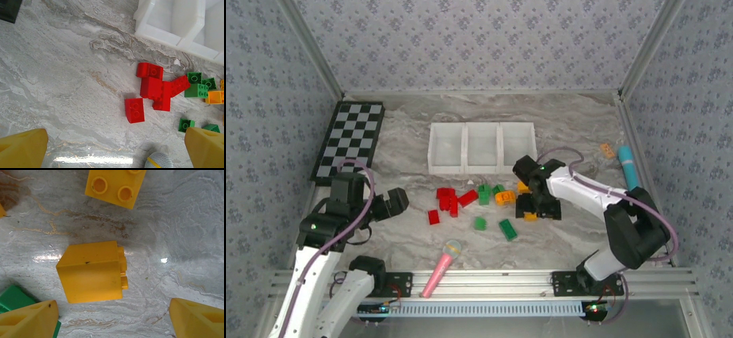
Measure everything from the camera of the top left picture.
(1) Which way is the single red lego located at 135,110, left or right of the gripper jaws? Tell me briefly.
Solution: I'd say right.
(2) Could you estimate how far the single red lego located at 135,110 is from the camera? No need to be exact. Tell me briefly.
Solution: Maybe 27 cm.
